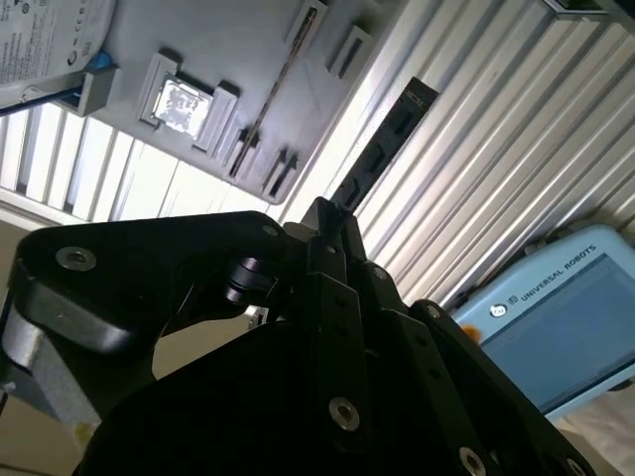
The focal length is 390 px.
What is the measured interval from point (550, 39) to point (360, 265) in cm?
28.4

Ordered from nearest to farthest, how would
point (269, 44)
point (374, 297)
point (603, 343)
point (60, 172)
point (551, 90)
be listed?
point (374, 297)
point (269, 44)
point (551, 90)
point (60, 172)
point (603, 343)

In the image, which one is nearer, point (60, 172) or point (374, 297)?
point (374, 297)

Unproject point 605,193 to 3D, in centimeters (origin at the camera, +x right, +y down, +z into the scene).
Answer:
(27.1, -4.1, 36.4)

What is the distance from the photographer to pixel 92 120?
31.6 cm

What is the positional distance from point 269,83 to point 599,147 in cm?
28.7

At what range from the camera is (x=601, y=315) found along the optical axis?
1.308 ft

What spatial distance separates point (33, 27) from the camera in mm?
199

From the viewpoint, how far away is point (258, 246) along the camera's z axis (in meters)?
0.103

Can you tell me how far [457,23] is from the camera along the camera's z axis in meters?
0.286

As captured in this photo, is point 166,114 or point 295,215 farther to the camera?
point 295,215

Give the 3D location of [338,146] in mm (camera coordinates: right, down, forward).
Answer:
(19, -77, 332)

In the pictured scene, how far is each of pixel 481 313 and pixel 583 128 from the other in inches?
7.50

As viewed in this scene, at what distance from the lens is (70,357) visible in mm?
65

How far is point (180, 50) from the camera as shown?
0.934ft

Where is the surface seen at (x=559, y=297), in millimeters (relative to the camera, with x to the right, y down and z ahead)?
(240, 60, 384)

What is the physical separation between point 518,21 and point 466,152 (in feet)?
0.334

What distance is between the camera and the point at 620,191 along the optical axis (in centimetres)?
36.0

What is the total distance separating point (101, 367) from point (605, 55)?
38.5 cm

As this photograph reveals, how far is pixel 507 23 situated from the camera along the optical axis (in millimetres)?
287

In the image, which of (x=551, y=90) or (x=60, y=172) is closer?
(x=551, y=90)

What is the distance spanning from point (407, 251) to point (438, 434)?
332 millimetres

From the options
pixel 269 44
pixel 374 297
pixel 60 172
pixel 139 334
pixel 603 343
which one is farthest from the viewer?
pixel 603 343
